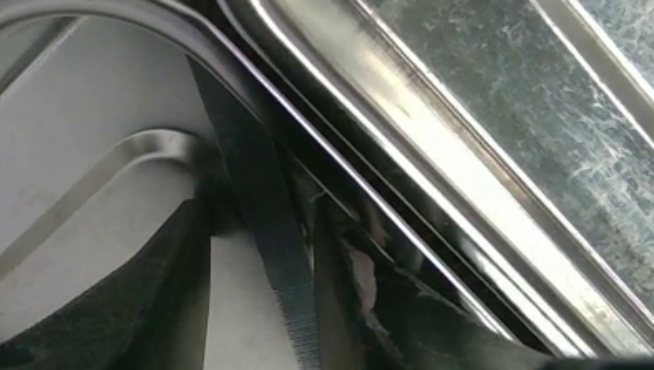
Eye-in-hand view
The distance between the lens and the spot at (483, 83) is 14 cm.
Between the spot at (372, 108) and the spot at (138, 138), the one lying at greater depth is the spot at (138, 138).
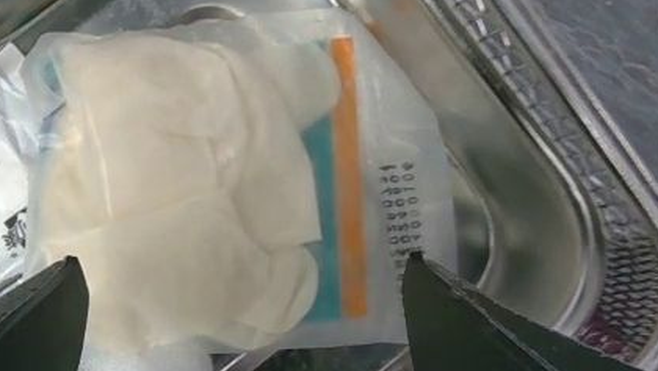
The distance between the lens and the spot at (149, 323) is 17 cm.
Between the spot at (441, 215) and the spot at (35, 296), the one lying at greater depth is the spot at (441, 215).
